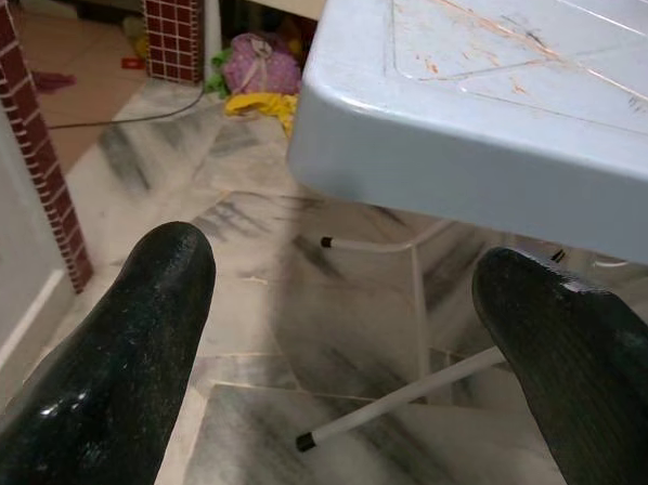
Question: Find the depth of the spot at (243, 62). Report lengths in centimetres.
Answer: about 141.4 cm

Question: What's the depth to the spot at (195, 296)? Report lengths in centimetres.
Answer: about 8.7 cm

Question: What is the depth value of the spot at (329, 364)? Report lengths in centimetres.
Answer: about 87.3 cm

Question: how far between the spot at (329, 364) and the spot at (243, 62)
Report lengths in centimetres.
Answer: about 102.5 cm

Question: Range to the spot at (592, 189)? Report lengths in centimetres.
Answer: about 17.1 cm

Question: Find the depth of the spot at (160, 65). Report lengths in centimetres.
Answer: about 142.7 cm

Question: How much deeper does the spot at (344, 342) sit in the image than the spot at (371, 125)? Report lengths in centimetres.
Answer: about 74.7 cm

